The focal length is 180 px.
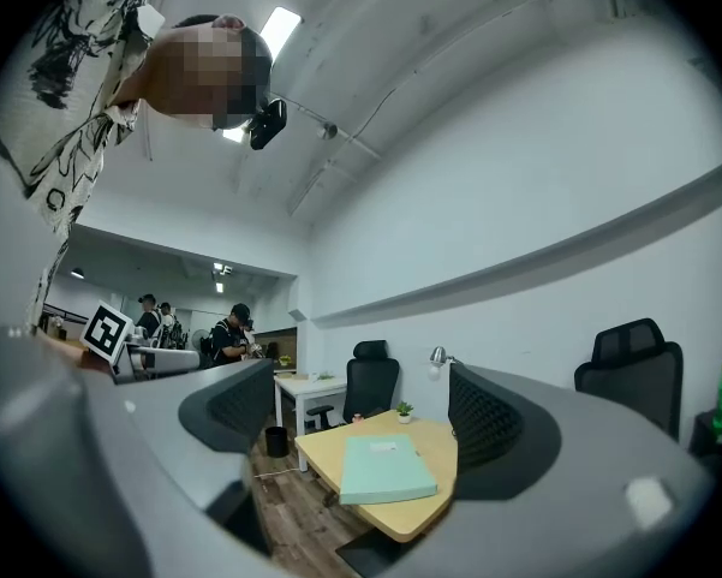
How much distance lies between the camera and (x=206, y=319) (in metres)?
5.491

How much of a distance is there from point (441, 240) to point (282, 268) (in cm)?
214.5

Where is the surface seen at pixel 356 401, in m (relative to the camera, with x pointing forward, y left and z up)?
(1.410, 0.038, -0.957)

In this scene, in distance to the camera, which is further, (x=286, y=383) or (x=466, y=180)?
(x=286, y=383)

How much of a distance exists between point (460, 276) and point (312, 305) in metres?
1.943

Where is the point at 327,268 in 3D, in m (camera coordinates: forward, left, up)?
(2.271, 0.428, 0.259)

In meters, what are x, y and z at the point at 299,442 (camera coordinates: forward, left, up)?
(0.600, 0.245, -0.631)

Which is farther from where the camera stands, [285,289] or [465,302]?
[285,289]

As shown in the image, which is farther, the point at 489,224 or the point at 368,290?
the point at 368,290

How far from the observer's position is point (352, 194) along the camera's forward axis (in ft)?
6.794

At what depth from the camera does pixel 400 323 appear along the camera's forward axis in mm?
1473

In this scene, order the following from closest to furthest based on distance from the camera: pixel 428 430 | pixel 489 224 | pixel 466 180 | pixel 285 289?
1. pixel 428 430
2. pixel 489 224
3. pixel 466 180
4. pixel 285 289

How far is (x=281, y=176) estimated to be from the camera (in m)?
2.114

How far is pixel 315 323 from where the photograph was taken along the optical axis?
2.492 meters

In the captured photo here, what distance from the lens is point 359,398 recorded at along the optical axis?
4.616 feet

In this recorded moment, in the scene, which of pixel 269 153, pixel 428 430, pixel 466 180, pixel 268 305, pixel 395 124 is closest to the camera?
pixel 428 430

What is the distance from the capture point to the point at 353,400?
1427 mm

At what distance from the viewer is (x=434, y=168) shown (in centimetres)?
119.8

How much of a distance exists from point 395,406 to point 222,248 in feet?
8.679

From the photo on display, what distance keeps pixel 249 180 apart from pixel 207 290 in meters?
5.519

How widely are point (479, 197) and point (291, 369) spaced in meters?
3.223

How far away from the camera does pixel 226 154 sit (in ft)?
5.392

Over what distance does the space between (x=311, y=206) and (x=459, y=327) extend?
2.492 metres
